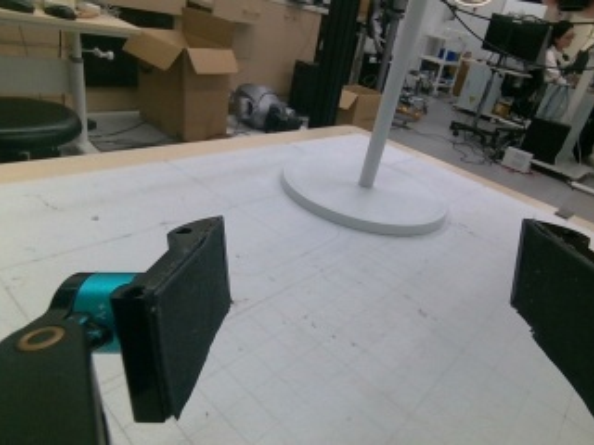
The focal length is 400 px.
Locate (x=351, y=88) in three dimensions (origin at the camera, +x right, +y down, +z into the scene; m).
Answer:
(0.382, -0.928, 2.743)

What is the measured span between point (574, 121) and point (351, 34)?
2.598 m

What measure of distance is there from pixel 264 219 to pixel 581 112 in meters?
3.605

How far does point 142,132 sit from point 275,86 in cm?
122.5

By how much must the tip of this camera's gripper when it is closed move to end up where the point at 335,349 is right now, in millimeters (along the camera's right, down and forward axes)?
(5, 77, 150)

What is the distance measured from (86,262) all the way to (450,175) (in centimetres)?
53.4

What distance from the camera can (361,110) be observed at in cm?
261.9

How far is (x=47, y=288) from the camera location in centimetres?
27.3

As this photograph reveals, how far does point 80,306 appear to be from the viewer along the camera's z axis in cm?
7.7

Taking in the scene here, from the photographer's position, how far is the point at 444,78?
4885mm

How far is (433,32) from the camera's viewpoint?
470.7 centimetres

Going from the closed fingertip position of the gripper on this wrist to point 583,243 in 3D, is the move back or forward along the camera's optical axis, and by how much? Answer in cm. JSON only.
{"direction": "back", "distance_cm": 2.9}

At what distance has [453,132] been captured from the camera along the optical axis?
3555 mm

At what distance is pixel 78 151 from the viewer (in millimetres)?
1882

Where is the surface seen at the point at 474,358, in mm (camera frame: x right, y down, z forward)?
(124, 96, 271)

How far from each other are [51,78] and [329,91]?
1.137 meters

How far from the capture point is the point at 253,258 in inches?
13.29

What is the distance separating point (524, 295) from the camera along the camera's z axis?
0.095 meters

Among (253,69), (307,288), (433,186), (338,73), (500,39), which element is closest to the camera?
(307,288)

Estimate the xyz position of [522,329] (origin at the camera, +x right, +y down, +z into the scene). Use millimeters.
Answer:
(181, 86, 308)

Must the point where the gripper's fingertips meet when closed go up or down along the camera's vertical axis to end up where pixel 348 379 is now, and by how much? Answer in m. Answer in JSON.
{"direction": "down", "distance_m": 0.089}

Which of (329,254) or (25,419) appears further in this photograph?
(329,254)

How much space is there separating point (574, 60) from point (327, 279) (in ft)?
12.300

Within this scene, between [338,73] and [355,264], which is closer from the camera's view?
[355,264]

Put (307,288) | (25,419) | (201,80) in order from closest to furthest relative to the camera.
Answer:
(25,419) → (307,288) → (201,80)

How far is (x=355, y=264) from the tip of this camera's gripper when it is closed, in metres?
0.249

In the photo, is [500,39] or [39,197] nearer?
[39,197]
